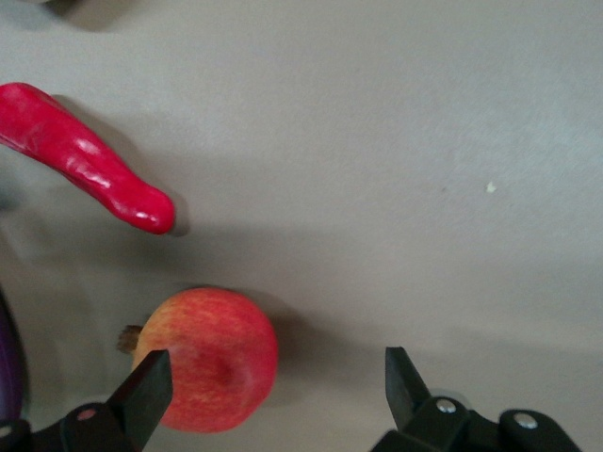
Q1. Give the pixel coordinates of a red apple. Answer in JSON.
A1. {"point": [209, 358]}

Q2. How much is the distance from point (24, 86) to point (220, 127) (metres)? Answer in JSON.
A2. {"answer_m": 0.108}

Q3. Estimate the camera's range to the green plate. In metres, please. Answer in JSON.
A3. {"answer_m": null}

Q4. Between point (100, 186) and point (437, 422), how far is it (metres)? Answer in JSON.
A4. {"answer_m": 0.198}

